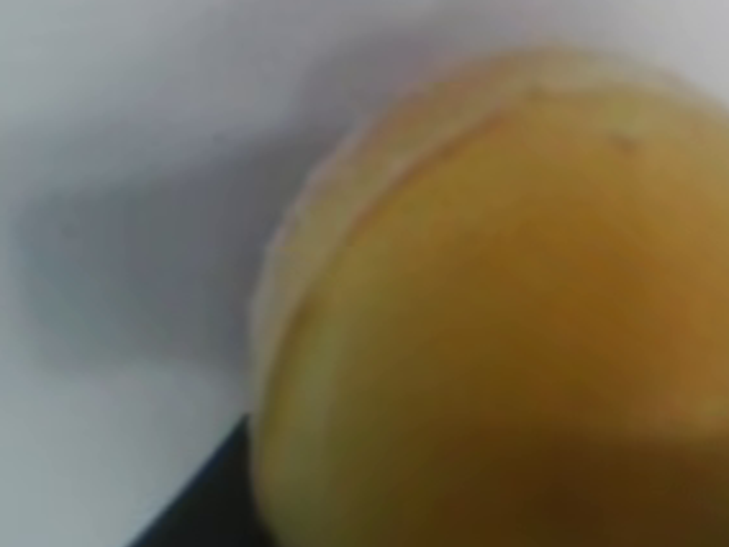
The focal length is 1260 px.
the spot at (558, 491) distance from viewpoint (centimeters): 8.7
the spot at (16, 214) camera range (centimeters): 13.7
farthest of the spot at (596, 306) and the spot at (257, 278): spot at (257, 278)
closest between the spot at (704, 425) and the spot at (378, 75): spot at (704, 425)
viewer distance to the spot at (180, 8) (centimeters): 12.7
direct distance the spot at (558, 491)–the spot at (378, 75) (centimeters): 5.7
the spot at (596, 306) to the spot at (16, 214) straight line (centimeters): 7.3
